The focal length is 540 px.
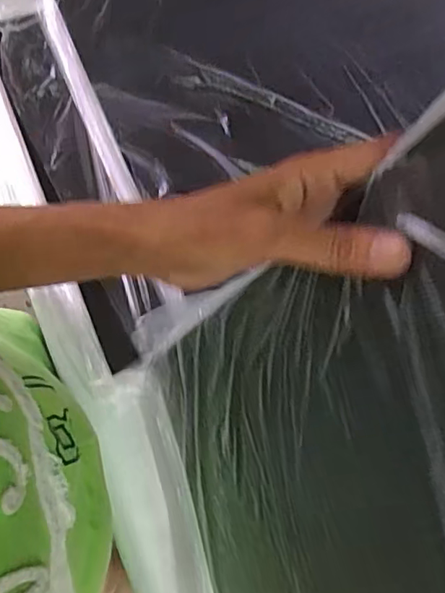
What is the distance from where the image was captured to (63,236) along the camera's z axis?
0.27 metres

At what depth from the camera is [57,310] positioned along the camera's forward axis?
484mm

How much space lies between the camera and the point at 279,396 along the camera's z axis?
31.8 cm

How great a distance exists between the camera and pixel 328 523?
0.985ft

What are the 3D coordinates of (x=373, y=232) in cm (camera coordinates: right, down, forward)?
(5.8, -2.8, 23.6)

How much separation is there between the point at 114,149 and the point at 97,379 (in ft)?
0.70

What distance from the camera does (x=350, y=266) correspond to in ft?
0.79

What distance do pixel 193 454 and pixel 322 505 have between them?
136 mm

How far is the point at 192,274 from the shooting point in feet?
0.89

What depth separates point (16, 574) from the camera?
0.23m

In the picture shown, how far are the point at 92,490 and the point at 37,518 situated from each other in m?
0.14

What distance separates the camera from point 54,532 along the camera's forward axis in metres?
0.27

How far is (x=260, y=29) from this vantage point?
61.0 centimetres

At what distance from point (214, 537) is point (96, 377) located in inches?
6.29

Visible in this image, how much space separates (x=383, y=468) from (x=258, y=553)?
0.410 ft

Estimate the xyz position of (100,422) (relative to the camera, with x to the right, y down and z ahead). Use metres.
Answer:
(-0.115, 0.110, 0.484)

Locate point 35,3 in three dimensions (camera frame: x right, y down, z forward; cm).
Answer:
(-20.2, -31.7, 52.4)
